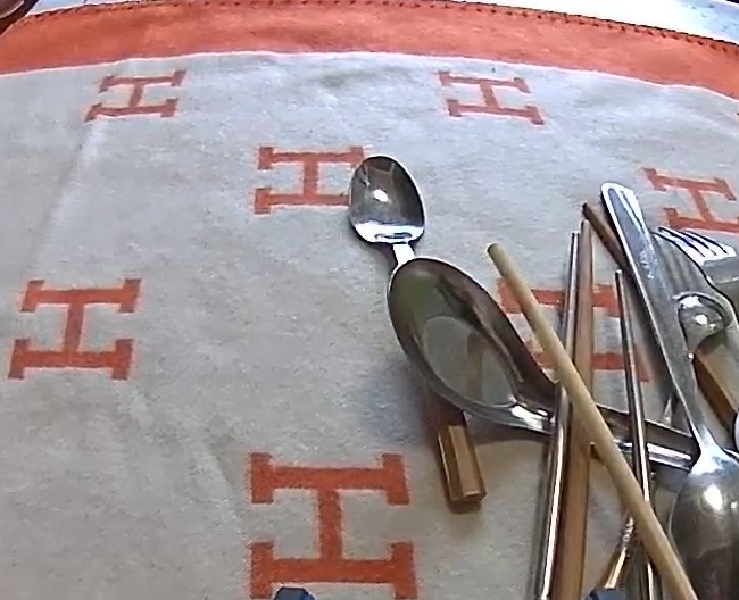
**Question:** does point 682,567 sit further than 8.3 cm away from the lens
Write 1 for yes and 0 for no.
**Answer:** 1

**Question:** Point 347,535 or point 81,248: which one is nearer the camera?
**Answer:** point 347,535

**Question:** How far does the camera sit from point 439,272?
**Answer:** 20.5 cm

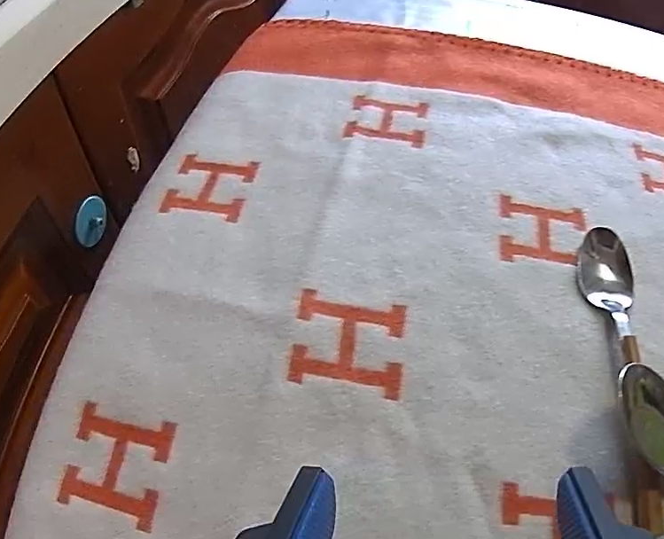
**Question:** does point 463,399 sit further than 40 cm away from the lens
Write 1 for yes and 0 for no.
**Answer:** 0

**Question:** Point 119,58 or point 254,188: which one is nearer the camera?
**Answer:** point 254,188

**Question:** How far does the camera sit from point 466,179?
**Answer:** 27.6 cm

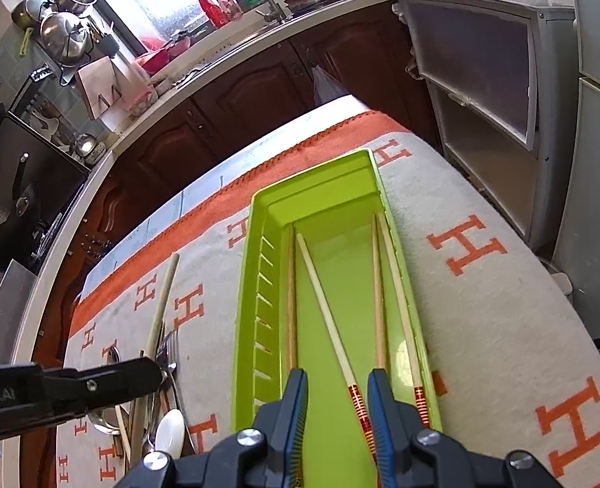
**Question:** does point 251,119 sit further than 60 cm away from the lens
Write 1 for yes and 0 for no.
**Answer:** 1

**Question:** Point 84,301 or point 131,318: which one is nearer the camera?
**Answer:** point 131,318

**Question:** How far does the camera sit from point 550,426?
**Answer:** 10.7 cm

